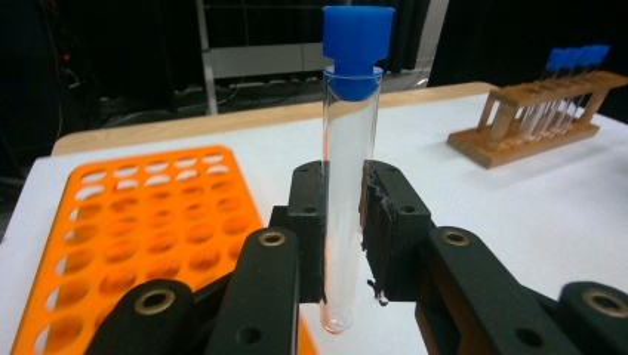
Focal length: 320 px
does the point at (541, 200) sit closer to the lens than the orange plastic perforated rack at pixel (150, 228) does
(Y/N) N
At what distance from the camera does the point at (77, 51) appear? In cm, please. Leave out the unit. 163.2
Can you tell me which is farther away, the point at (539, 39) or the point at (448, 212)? point at (539, 39)
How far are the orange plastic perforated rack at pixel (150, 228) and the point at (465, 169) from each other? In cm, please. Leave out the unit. 33.4
